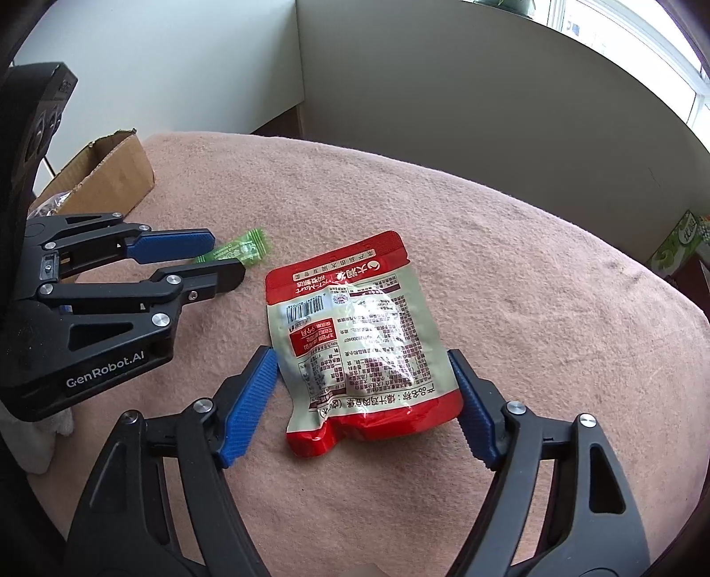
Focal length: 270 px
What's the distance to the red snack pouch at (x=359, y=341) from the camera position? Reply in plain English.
It's 11.1 centimetres away.
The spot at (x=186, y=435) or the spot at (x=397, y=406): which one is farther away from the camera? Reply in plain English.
I think the spot at (x=397, y=406).
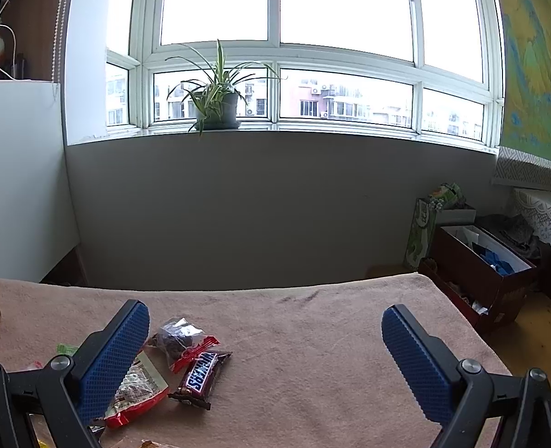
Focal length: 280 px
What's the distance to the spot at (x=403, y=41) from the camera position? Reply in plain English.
It's 134.5 centimetres away.
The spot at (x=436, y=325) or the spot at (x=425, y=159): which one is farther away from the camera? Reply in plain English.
I think the spot at (x=425, y=159).
